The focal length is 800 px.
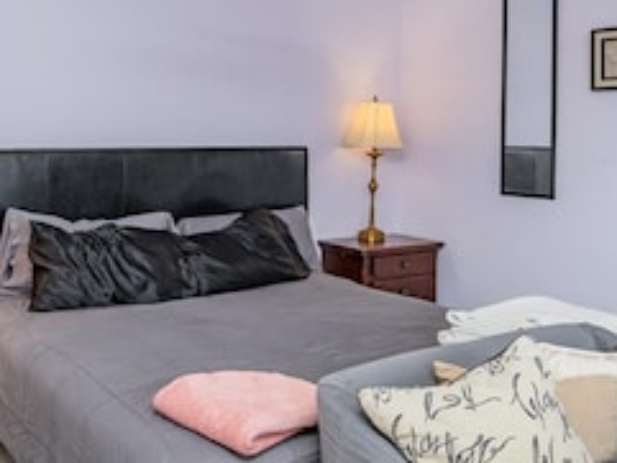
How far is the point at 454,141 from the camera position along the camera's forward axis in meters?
4.84

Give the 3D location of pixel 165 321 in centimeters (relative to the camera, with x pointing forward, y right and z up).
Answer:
(307, -56, -34)

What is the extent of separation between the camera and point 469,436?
1789 millimetres

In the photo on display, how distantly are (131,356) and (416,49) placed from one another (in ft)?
10.2

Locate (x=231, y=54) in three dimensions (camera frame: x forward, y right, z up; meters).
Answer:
(4.37, -0.43, 0.99)

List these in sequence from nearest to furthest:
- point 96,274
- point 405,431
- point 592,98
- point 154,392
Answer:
point 405,431, point 154,392, point 96,274, point 592,98

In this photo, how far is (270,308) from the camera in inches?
132

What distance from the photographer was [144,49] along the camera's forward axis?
4.02 metres

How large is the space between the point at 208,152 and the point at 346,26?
50.9 inches

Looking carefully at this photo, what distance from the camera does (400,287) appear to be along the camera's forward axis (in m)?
4.76

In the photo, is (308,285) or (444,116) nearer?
(308,285)

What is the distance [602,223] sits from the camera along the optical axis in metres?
4.20

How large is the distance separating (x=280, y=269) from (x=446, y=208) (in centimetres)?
147

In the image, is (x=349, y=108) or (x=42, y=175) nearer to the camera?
(x=42, y=175)

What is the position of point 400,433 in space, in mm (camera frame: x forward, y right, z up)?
(1831, 184, -427)

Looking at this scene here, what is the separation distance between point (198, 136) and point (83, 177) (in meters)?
0.78

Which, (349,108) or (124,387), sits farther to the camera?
(349,108)

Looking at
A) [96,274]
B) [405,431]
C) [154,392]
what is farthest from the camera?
[96,274]

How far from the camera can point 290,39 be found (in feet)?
15.1

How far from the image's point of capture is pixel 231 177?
14.1ft

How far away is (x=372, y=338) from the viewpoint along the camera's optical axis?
9.69ft

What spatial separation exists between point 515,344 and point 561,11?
2647mm

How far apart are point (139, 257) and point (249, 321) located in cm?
62
